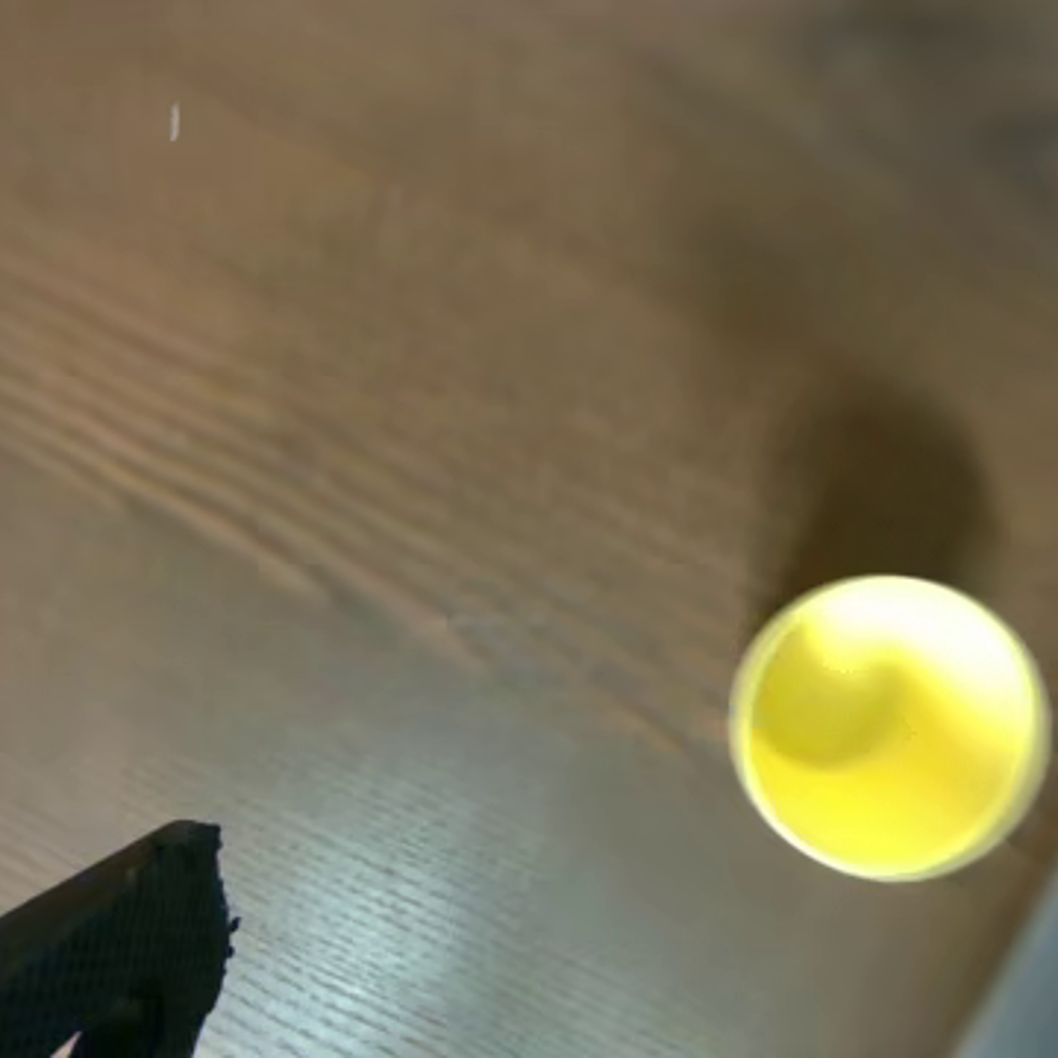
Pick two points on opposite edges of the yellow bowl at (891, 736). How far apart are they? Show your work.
True span ≈ 7.6 cm
Edge pixels: (889, 577), (889, 880)
Span in the image = 880 − 577 = 303 px
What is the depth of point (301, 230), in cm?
32.7
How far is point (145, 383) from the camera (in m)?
0.323
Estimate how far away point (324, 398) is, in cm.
32.4
